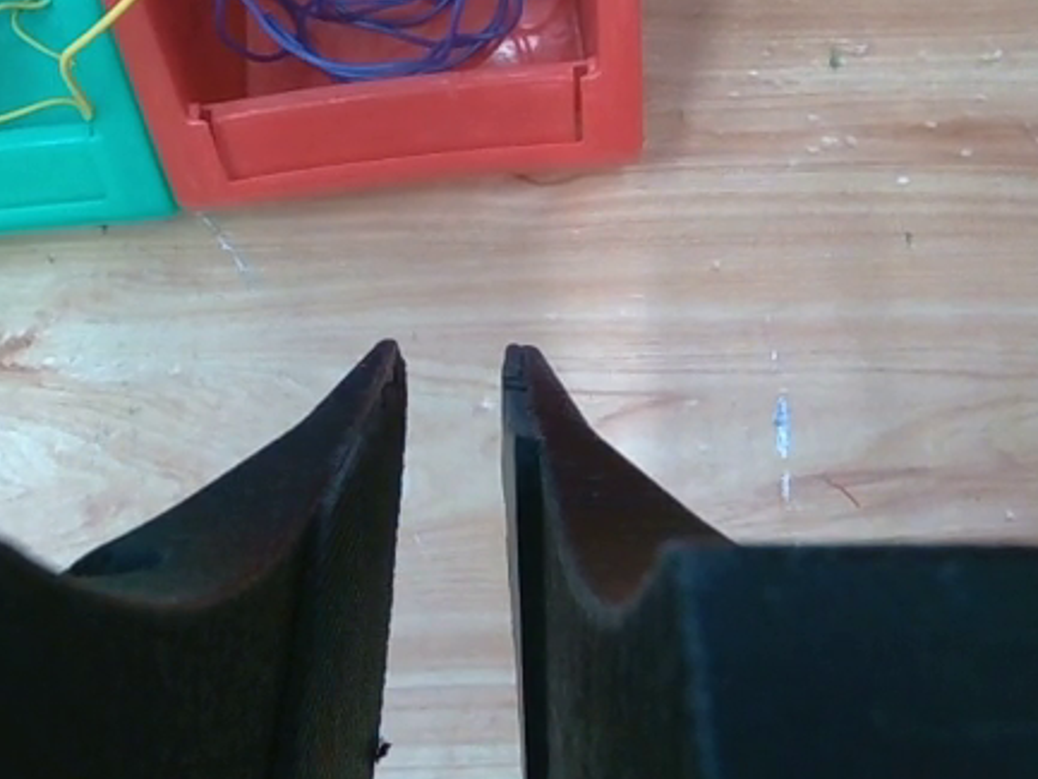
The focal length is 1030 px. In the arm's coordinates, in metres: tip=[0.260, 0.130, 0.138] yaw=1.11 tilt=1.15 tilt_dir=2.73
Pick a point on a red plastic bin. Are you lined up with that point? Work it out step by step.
Red plastic bin: pixel (264, 130)
Where the gripper would land if lowered vertically: (529, 449)
Offset right in the picture ≈ -0.062 m
Offset up in the picture ≈ 0.073 m
Picture right, in the arm's axes = (cos(yaw), sin(yaw)) = (cos(1.11), sin(1.11)) = (0.445, 0.896)
Picture up, in the arm's axes = (-sin(yaw), cos(yaw)) = (-0.896, 0.445)
Move = offset right × picture right + offset up × picture up = -0.062 × (0.445, 0.896) + 0.073 × (-0.896, 0.445) = (-0.093, -0.023) m
Goal = tip + move = (0.260, 0.130) + (-0.093, -0.023) = (0.167, 0.107) m
Length of the move = √((-0.093)² + (-0.023)²) = 0.096 m
Lined up (within 0.02 m)? 0.096 ≥ 0.02, so no
